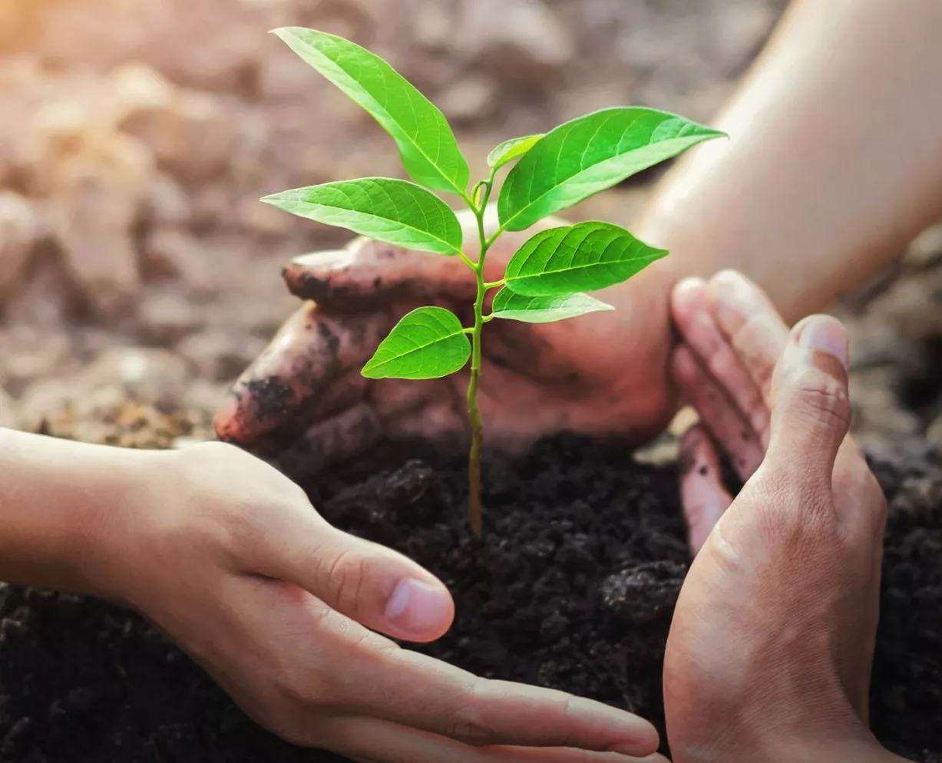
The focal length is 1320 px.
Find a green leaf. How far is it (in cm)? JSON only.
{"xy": [592, 160], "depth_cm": 39.3}
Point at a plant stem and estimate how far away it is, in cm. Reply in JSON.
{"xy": [477, 374], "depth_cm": 42.8}
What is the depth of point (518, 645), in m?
0.467
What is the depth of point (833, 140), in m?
0.597
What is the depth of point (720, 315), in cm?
53.4
